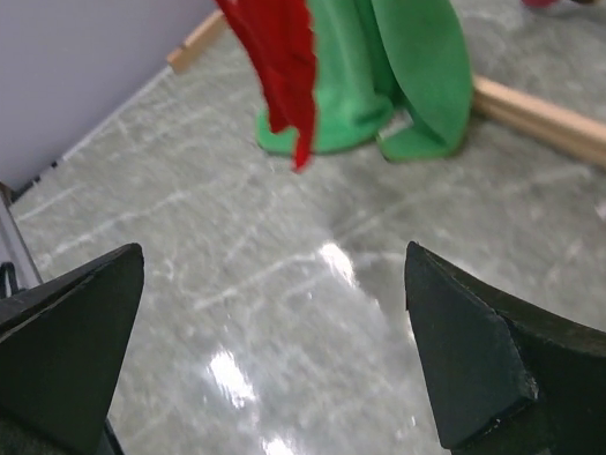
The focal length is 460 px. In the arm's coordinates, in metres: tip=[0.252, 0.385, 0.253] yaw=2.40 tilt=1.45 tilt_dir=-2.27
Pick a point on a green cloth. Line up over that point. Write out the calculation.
Green cloth: at (376, 53)
Going straight down, the gripper lands at: (386, 388)
Gap right in the picture ~ 0.034 m, after correcting for the viewing angle (in raw pixels, the point is left of the landing spot)
Gap up in the picture ~ 0.262 m
Picture right, in the arm's axes = (cos(yaw), sin(yaw)) = (cos(2.40), sin(2.40)) = (-0.737, 0.675)
Picture up, in the arm's axes = (-sin(yaw), cos(yaw)) = (-0.675, -0.737)
Move = gap right * picture right + gap up * picture up = 0.034 * (-0.737, 0.675) + 0.262 * (-0.675, -0.737) = (-0.202, -0.170) m
Goal = tip + move = (0.252, 0.385) + (-0.202, -0.170) = (0.050, 0.215) m
Length of the move = sqrt((-0.202)**2 + (-0.170)**2) = 0.264 m
Lined up before moving (within 0.02 m)? 0.264 >= 0.02, so no
